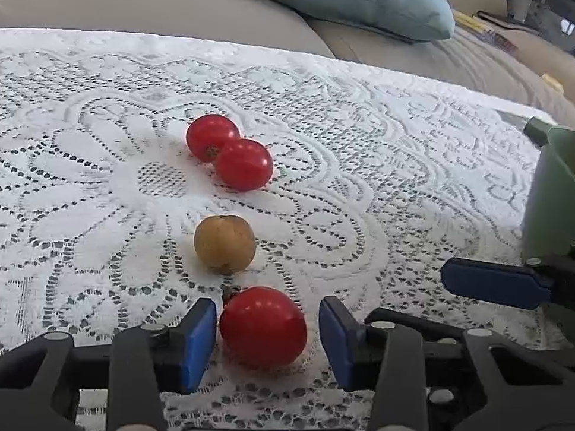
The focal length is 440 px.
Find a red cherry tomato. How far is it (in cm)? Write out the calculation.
Location: (211, 131)
Endpoints: (190, 151), (228, 119)
Size in the image = √((228 − 190)² + (151 − 119)²) = 50 px
Actual size ≈ 2.9 cm
Depth = focal length × actual size ÷ size in the image = 440 × 2.9 ÷ 50 = 25.5 cm
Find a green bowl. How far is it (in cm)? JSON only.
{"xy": [561, 216], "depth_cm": 19.4}
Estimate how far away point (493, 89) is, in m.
0.708
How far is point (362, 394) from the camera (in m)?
0.161
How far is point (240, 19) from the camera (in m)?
0.581
